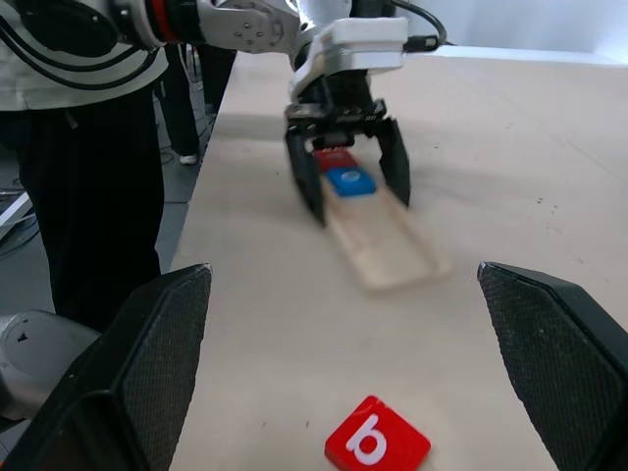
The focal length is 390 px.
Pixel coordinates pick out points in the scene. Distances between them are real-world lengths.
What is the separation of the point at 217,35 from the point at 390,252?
0.804 feet

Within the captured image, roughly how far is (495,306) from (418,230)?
178 mm

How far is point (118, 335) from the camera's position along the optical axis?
0.065m

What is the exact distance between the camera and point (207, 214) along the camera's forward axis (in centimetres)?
28.0

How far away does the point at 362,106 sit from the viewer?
11.19 inches

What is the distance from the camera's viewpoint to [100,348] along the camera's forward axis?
6.2cm

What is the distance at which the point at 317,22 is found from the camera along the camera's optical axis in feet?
1.010

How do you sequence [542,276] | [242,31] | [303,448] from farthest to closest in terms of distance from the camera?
[242,31], [303,448], [542,276]

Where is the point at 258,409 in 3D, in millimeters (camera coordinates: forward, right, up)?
(163, -21, -74)

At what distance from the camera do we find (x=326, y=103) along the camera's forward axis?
10.96 inches

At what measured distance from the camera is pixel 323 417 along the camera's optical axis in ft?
0.525

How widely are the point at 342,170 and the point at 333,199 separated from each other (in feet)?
0.113

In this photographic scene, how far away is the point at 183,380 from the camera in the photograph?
78mm

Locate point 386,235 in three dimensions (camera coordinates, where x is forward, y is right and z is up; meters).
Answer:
(0.262, 0.052, 0.000)

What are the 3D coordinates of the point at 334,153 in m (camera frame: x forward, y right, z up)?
(0.328, 0.021, 0.069)

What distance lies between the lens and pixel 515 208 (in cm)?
29.8

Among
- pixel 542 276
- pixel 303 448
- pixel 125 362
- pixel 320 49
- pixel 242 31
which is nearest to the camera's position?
pixel 125 362

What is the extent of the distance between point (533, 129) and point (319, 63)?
312mm

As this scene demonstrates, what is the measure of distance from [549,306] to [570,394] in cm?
1.6

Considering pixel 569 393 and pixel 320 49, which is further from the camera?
pixel 320 49

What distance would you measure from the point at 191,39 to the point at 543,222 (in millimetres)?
330

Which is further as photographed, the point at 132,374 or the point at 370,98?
the point at 370,98

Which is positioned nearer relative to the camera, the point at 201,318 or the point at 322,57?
the point at 201,318
